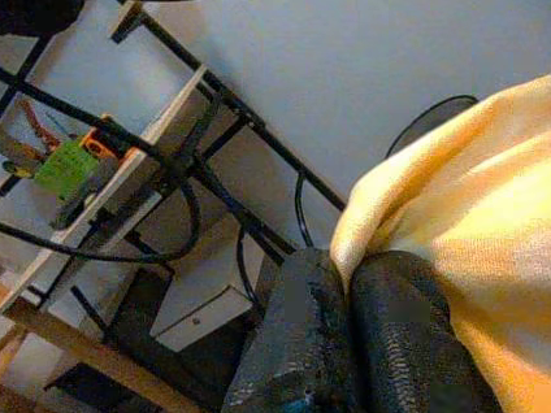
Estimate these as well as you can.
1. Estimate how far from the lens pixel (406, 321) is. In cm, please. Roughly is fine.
about 7cm
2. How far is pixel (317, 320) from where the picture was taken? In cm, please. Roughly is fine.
about 7cm
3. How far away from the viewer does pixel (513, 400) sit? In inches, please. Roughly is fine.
about 3in
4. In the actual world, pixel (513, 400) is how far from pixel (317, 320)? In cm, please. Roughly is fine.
about 4cm
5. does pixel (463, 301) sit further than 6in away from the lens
no
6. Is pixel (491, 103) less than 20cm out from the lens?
yes
